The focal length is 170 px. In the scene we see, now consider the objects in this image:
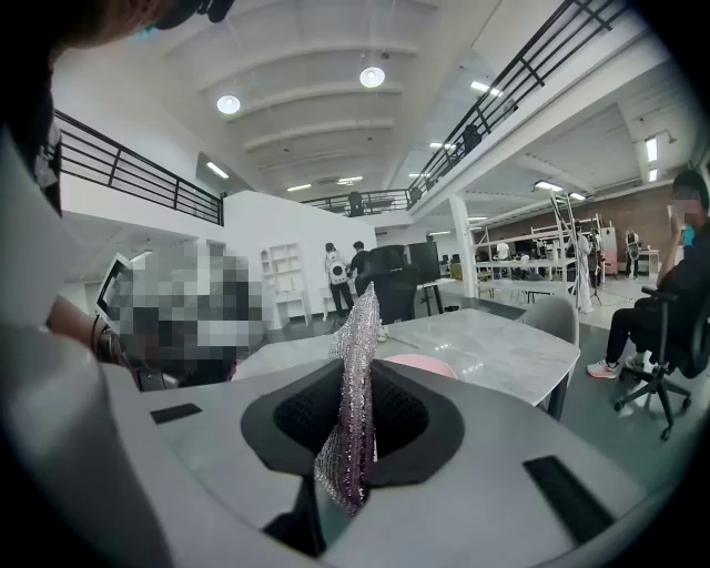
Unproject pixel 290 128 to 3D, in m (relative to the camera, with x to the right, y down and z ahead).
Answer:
(-1.873, -4.219, 3.603)

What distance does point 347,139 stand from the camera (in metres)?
4.237

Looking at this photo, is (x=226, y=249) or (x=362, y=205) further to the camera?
(x=362, y=205)

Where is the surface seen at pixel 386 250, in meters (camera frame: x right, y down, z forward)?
(0.194, -0.186, 1.085)

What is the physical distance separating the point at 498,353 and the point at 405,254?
924mm

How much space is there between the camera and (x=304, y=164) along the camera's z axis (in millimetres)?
4820

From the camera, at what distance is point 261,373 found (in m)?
0.553

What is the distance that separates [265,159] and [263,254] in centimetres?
341.2

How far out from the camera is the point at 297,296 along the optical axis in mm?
3869

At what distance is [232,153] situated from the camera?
3482 millimetres

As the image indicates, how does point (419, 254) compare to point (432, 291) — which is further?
point (432, 291)

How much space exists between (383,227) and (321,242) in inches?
92.94

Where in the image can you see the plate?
(418, 365)

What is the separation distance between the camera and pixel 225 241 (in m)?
3.712

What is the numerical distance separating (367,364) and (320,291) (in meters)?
3.943

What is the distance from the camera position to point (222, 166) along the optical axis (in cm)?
338.6

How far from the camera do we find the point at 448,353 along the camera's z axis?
49.9cm

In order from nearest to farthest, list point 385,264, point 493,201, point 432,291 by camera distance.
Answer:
point 385,264 < point 432,291 < point 493,201
